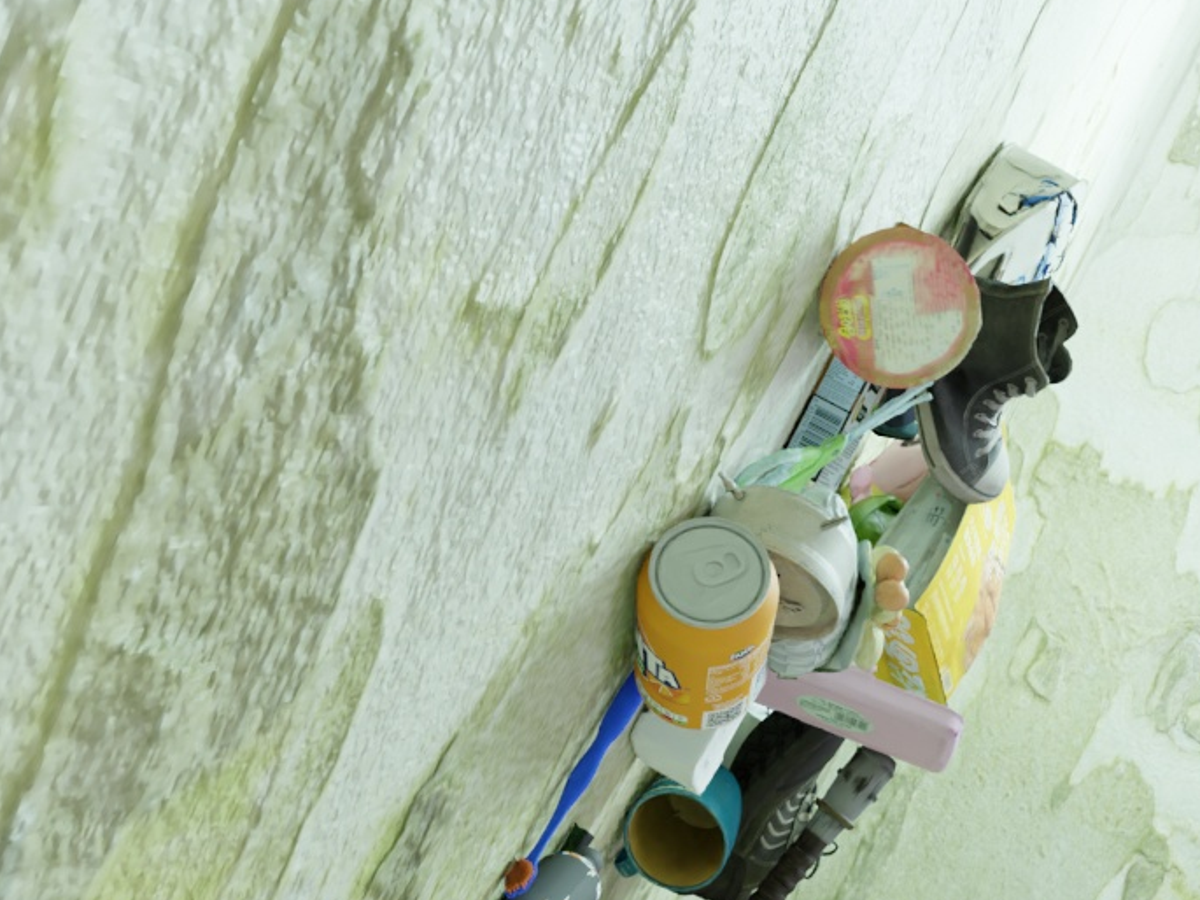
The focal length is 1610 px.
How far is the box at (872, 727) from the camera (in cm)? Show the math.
Edge pixels: (767, 673), (956, 750)
Physical size ≈ 17.1 cm
Size in the image = √((956 - 767)² + (750 - 673)²) = 204 px
Distance = focal length · physical size / size in the image = 1610 · 17.1 / 204 = 135.0 cm
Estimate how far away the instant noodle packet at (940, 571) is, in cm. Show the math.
Edge pixels: (934, 467), (883, 679)
Physical size ≈ 19.3 cm
Size in the image = √((934 - 883)² + (679 - 467)²) = 218 px
Distance = focal length · physical size / size in the image = 1610 · 19.3 / 218 = 142.5 cm
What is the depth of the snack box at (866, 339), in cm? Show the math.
Edge pixels: (878, 230), (833, 489)
Physical size ≈ 18.8 cm
Size in the image = √((878 - 833)² + (489 - 230)²) = 263 px
Distance = focal length · physical size / size in the image = 1610 · 18.8 / 263 = 115.1 cm
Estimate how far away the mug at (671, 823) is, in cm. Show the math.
Edge pixels: (675, 782), (676, 893)
Physical size ≈ 8.9 cm
Size in the image = √((676 - 675)² + (893 - 782)²) = 111 px
Distance = focal length · physical size / size in the image = 1610 · 8.9 / 111 = 129.1 cm
